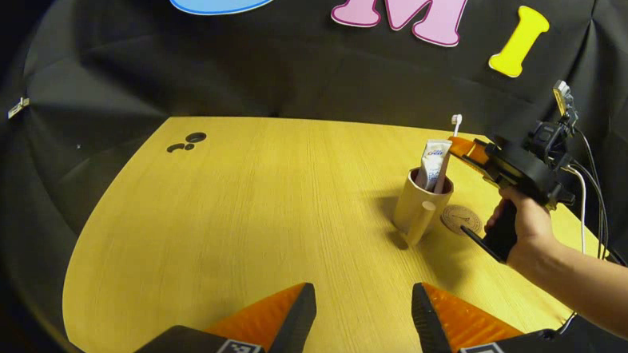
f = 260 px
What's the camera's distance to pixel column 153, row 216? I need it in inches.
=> Roughly 14.7 inches.
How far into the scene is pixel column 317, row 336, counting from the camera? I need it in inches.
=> Roughly 9.8 inches.
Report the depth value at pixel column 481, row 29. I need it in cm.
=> Roughly 47.7 centimetres.
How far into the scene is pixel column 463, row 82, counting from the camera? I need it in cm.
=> Roughly 60.7 centimetres.
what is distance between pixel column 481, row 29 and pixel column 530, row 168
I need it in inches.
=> Roughly 22.3 inches.
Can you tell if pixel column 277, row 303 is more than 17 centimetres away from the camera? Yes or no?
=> No.
